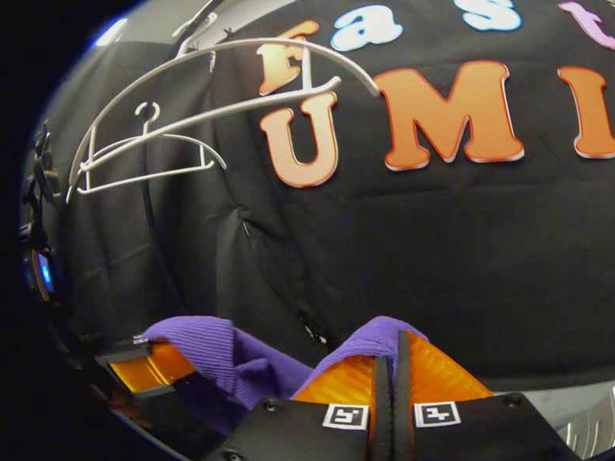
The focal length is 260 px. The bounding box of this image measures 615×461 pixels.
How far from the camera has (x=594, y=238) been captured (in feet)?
1.159

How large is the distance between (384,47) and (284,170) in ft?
1.847

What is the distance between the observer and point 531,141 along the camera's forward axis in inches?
16.41

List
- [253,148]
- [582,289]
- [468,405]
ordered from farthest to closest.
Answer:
[253,148] → [582,289] → [468,405]

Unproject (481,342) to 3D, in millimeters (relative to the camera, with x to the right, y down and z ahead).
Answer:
(543, 445, 611)

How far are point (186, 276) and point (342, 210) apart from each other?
79.9 cm

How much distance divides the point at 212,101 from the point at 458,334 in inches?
57.96

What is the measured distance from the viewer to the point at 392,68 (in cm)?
55.9

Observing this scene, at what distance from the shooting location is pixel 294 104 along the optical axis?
75.3 cm

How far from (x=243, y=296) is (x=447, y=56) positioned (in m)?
1.185

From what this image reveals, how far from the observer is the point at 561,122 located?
1.126 feet

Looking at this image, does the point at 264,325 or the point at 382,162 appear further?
the point at 264,325

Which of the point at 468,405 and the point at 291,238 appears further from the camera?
the point at 291,238

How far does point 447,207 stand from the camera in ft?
1.931

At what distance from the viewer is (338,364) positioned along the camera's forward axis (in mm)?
104

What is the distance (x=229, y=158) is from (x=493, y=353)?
4.139 feet

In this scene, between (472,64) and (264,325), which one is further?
(264,325)

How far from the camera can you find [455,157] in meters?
0.538

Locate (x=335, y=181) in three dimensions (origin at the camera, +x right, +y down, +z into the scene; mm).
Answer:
(81, -169, 744)

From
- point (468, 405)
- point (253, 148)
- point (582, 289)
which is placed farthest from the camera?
point (253, 148)

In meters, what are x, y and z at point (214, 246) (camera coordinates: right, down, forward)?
(-0.405, 0.074, 1.032)

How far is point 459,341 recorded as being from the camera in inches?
25.63

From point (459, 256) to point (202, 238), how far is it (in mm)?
972
